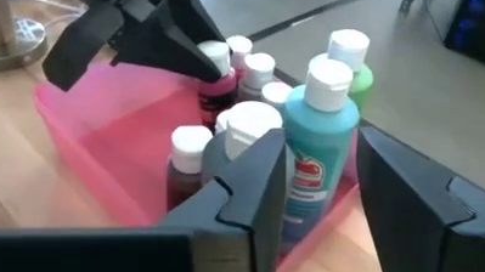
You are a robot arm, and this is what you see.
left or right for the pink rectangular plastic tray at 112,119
Looks like left.
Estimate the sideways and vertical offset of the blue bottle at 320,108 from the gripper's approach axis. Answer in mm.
It's 6mm right and 47mm down.
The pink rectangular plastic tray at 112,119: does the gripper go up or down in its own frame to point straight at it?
Move the gripper down.
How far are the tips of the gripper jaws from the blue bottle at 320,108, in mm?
About 136mm from the blue bottle at 320,108.
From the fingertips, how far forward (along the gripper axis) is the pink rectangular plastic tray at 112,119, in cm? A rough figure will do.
Estimated 26cm.
